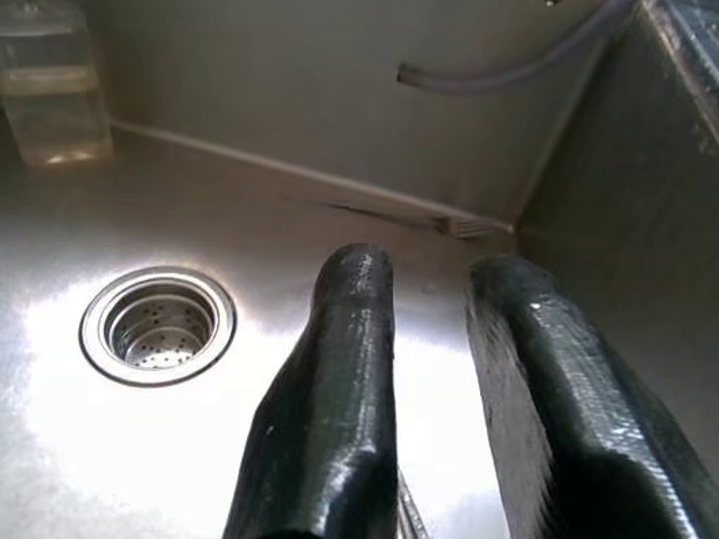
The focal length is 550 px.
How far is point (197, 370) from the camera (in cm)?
38.3
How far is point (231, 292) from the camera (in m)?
0.437
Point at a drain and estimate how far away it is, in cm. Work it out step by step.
Pixel: (156, 326)
Opposite edges: (81, 326), (233, 326)
Span in pixels = 233 − 81 = 152 px
Real span ≈ 10.8 cm
Depth = focal length × real span / span in pixels = 550 × 10.8 / 152 = 39.1 cm
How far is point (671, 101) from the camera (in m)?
0.270
